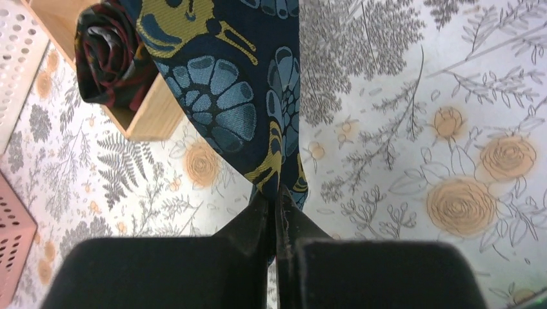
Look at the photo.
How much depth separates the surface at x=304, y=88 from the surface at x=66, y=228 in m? 0.168m
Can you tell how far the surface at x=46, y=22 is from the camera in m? 0.310m
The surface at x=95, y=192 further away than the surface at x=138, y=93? yes
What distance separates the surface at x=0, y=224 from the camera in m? 0.400m
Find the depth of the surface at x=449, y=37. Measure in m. 0.183m
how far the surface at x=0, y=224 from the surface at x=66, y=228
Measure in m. 0.098m
